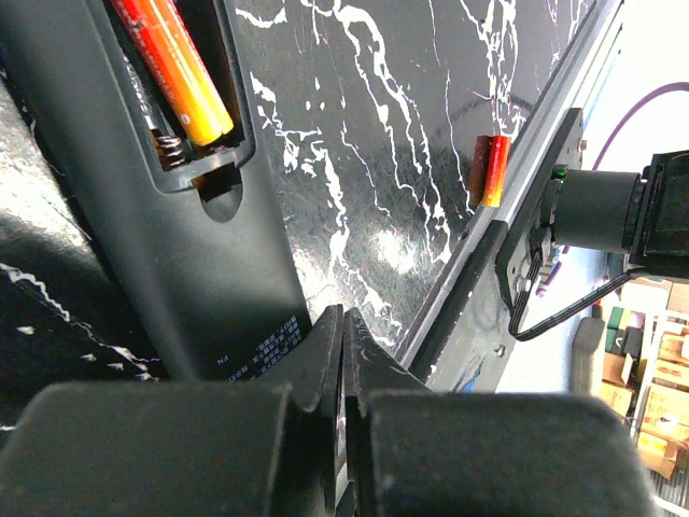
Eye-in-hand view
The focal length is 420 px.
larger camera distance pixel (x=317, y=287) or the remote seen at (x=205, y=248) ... pixel (x=317, y=287)
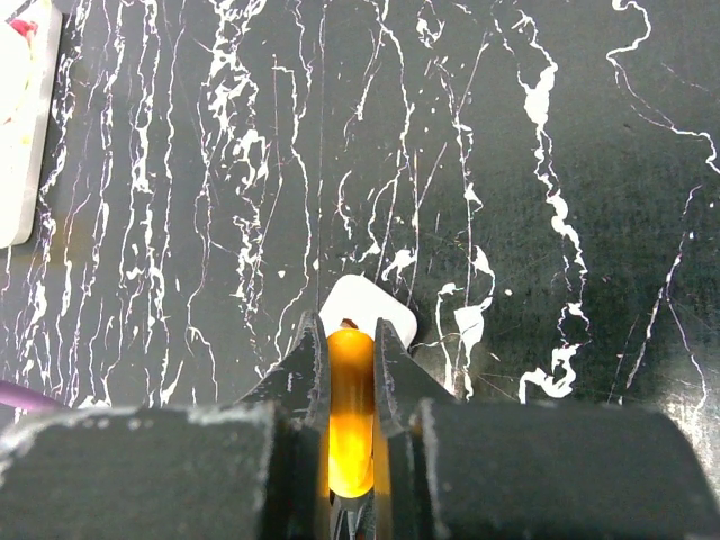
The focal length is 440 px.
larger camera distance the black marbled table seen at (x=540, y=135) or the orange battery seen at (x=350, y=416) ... black marbled table
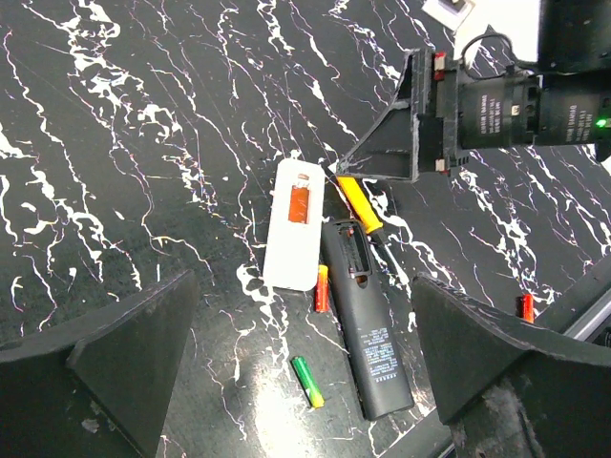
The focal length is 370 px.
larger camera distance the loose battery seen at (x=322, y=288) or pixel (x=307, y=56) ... pixel (x=307, y=56)
